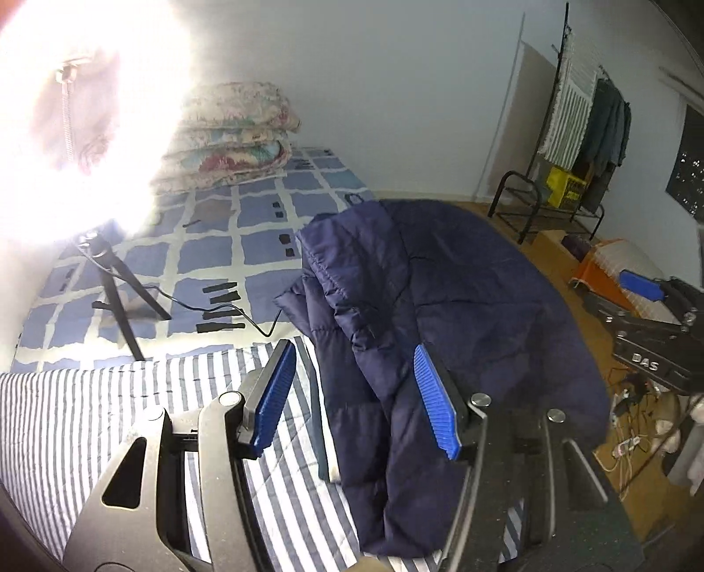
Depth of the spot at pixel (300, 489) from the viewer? about 217 mm
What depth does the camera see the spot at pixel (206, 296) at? about 433 mm
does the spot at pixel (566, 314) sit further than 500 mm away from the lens no
